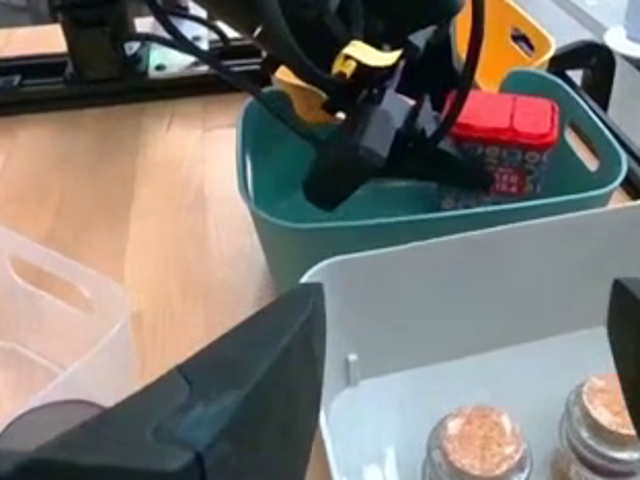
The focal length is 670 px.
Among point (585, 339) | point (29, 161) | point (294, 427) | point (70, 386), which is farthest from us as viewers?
point (29, 161)

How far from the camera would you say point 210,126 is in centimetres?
54.2

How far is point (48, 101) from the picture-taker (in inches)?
22.44

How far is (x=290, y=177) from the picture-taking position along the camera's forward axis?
17.39 inches

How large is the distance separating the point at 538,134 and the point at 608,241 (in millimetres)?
76

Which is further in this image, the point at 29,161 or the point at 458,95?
the point at 29,161

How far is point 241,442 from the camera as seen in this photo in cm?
7.1

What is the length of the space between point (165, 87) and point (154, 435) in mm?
545

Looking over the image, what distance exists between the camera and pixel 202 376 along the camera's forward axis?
0.248ft

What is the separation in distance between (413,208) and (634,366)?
1.149ft

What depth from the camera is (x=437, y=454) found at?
0.24m

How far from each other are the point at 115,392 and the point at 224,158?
0.25 meters

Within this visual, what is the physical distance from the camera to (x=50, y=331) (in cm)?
35.9

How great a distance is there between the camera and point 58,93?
1.855 feet

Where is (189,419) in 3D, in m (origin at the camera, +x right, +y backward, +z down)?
(-0.012, -0.066, 0.017)

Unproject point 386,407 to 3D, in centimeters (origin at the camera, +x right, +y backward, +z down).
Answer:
(3.3, -32.5, 8.1)

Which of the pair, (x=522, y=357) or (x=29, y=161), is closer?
(x=522, y=357)

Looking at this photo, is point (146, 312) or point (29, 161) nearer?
point (146, 312)

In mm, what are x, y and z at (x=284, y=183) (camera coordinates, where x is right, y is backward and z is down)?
(-22, -436, -37)

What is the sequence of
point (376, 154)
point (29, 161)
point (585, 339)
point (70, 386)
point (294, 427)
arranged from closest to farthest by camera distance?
point (294, 427) < point (70, 386) < point (376, 154) < point (585, 339) < point (29, 161)

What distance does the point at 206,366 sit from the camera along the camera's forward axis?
7.9 centimetres

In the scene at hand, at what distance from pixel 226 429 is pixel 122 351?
0.23 meters

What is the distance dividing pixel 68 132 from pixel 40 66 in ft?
0.30
